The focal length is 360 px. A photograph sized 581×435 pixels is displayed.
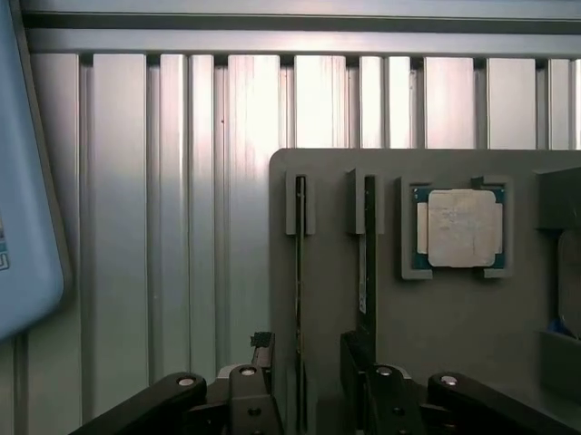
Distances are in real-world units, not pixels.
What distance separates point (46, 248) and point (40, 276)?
1.4cm

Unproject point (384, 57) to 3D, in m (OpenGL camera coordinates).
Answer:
(0.059, 0.103, -0.221)

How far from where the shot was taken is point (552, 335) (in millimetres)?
202

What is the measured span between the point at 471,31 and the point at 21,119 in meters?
0.265

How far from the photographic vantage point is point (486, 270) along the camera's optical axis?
200 mm

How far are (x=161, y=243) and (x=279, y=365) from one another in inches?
3.94

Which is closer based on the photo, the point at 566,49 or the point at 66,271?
the point at 66,271

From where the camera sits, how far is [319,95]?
8.53 inches

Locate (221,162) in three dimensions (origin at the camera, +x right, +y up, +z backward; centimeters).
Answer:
(-4.1, 3.6, -21.6)

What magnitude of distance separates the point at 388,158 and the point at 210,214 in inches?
4.37

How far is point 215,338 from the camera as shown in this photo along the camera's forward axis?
213 millimetres

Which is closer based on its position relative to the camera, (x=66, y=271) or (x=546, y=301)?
(x=66, y=271)

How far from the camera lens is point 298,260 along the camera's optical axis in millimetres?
197

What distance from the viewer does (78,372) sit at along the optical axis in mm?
209

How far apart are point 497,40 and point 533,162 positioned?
0.263 ft

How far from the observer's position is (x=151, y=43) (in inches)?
8.42

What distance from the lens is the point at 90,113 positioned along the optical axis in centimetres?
21.4

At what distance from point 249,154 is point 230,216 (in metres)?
0.039

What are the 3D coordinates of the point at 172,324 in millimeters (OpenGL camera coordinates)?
(-70, -61, -212)

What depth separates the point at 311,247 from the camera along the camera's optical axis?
20.7cm
